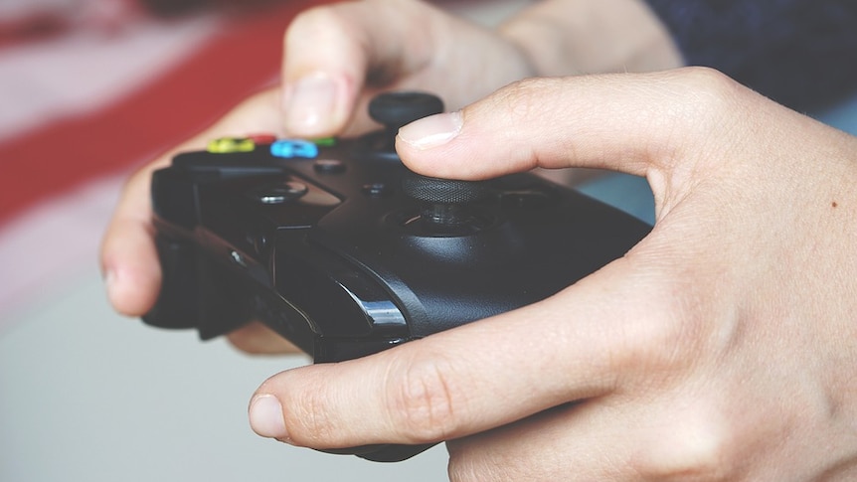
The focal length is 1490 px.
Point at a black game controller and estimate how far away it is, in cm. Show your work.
Position in the image: (362, 243)
Edges: (159, 240), (632, 243)
Size in the image = √((632 − 159)² + (243 − 240)²) = 473 px
Real size ≈ 8.8 cm
Depth = focal length × real size ÷ size in the image = 1490 × 8.8 ÷ 473 = 27.7 cm
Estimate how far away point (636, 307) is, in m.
0.239
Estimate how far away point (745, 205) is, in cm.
25.4
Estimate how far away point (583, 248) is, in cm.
26.7
